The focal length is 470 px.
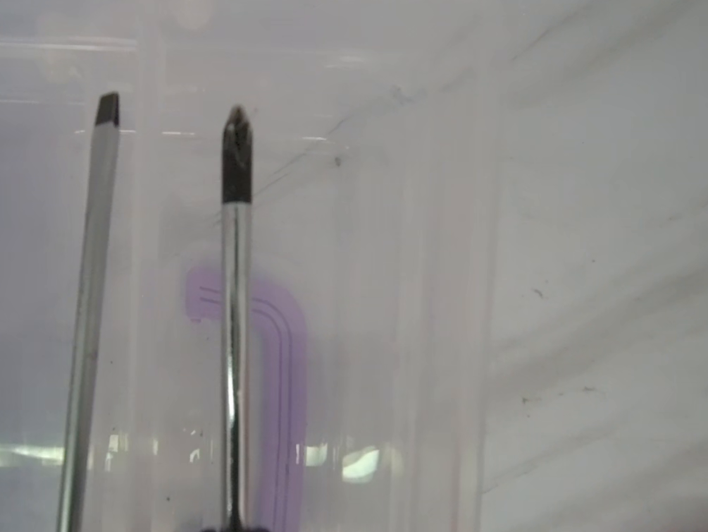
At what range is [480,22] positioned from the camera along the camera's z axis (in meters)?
0.232

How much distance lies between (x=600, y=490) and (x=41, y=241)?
10.65 inches

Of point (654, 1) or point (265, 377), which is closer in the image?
point (265, 377)

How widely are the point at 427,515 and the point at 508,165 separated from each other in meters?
0.150

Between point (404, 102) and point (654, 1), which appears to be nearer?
point (404, 102)

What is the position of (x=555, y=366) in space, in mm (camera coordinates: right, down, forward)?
(84, 43, 239)

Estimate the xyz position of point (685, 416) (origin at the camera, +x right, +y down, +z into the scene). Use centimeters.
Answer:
(14.0, 6.4, 25.3)

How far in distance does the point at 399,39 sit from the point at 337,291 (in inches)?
4.19

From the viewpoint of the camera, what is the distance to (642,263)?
0.815ft

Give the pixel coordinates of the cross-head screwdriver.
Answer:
[236,330]

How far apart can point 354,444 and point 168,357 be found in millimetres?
91

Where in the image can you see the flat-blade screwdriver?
(84, 344)

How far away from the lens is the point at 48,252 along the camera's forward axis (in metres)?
0.182

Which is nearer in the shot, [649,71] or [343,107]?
[343,107]

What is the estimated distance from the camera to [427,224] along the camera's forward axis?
0.225 m

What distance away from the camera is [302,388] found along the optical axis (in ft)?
0.690

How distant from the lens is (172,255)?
0.644 ft

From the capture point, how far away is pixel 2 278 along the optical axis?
0.176m

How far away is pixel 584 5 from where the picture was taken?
243mm
